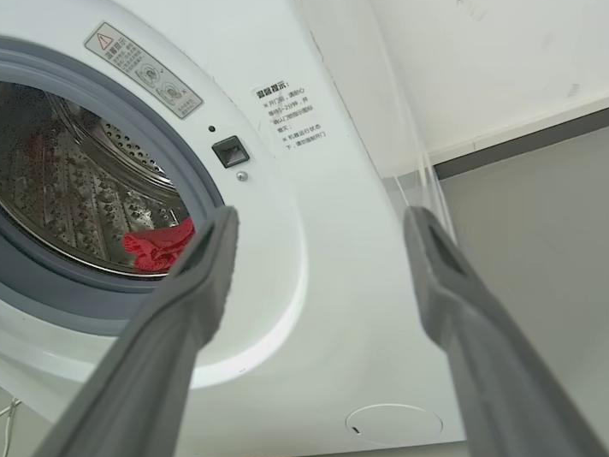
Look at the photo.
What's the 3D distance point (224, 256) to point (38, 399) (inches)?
25.9

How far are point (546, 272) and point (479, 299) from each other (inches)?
27.1

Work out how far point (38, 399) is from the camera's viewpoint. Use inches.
23.7

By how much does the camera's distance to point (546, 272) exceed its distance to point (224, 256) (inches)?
22.4

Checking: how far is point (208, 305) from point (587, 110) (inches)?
37.7

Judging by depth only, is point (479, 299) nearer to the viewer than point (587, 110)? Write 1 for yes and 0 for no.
1

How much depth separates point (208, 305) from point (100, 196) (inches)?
22.9

